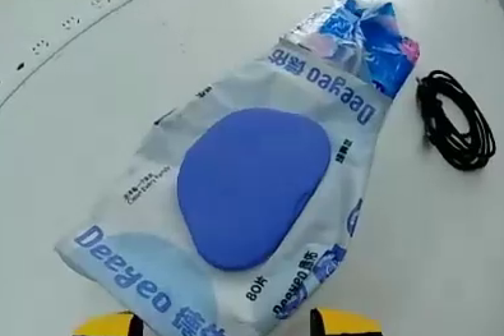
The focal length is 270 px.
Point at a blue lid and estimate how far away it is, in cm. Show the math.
Position in the image: (250, 174)
Edges: (192, 146), (297, 216)
Apparent span = √((297 − 192)² + (216 − 146)²) = 126 px
Physical span ≈ 7.4 cm
Depth = focal length × physical span / apparent span = 270 × 7.4 / 126 = 15.9 cm
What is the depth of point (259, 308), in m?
0.136
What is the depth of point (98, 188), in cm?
16.4
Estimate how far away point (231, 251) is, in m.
0.144
